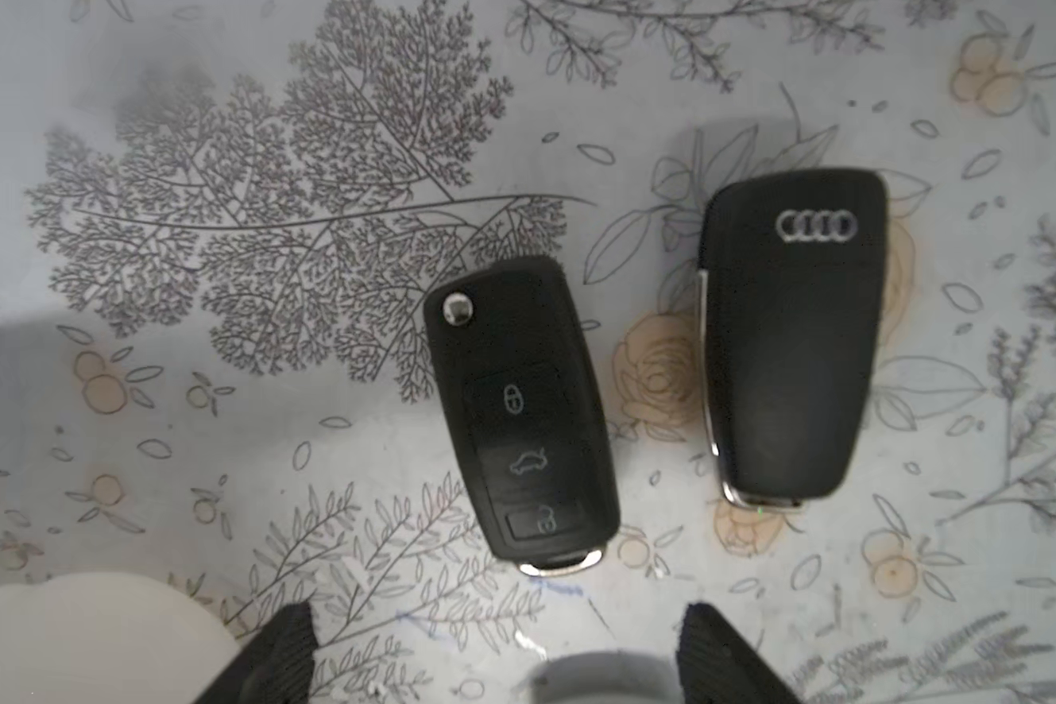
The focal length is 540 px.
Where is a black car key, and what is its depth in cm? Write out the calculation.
Pixel: (516, 383)
Endpoints: (452, 440), (600, 399)
Apparent size = sqrt((600 - 452)**2 + (440 - 399)**2) = 154 px
Real size ~ 3.3 cm
Depth = focal length * real size / apparent size = 540 * 3.3 / 154 = 11.6 cm
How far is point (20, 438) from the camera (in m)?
0.139
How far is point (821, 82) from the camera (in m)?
0.120
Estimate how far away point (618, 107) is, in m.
0.123
